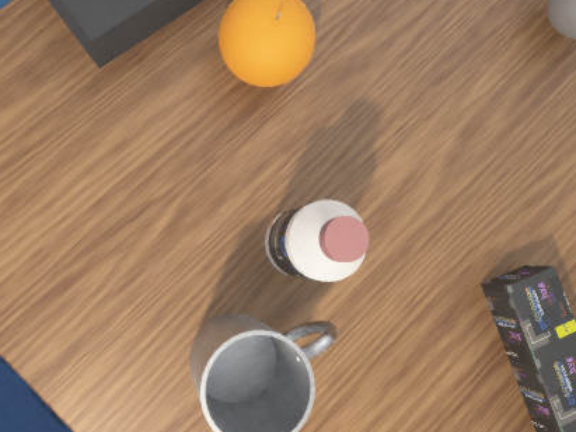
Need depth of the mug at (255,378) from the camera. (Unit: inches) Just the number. 18.1
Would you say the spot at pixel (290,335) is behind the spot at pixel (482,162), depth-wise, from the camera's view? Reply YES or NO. NO.
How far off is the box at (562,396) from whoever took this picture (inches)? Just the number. 19.1
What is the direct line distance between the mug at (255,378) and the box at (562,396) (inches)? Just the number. 10.1
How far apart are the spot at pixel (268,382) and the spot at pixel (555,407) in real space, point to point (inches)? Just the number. 9.4
